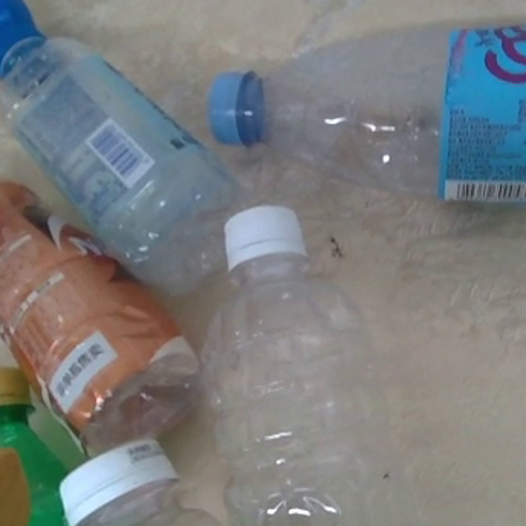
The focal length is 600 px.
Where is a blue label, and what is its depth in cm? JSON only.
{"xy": [457, 87], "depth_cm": 21.3}
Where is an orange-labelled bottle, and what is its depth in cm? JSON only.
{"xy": [77, 318], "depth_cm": 22.0}
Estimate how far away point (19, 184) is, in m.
0.29
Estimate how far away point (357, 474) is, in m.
0.18
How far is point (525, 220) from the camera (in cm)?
24.8
